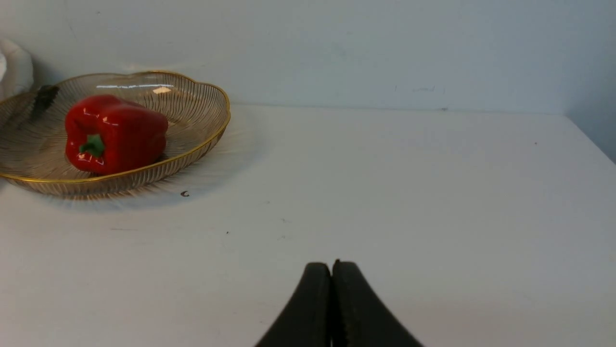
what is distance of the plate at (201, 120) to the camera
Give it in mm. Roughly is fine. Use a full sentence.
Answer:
The z-distance from the camera to the plate at (201, 120) is 500 millimetres.
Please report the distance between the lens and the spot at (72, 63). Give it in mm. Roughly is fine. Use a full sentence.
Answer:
In this image, the depth of the spot at (72, 63) is roughly 551 millimetres.
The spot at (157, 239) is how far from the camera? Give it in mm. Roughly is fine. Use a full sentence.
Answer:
Along the camera's viewing axis, the spot at (157, 239) is 352 millimetres out.
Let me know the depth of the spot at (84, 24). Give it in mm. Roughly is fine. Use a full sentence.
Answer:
The camera is separated from the spot at (84, 24) by 521 millimetres.
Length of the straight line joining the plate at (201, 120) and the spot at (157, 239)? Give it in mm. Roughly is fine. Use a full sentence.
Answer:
The distance separating the plate at (201, 120) and the spot at (157, 239) is roughly 188 millimetres.
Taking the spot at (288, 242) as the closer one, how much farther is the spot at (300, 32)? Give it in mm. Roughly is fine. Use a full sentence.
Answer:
The difference in camera distance, the spot at (300, 32) minus the spot at (288, 242), is 168 millimetres.
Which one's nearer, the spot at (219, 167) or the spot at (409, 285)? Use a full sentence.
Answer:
Weighing the spot at (219, 167) against the spot at (409, 285) for camera distance, the nearer is the spot at (409, 285).
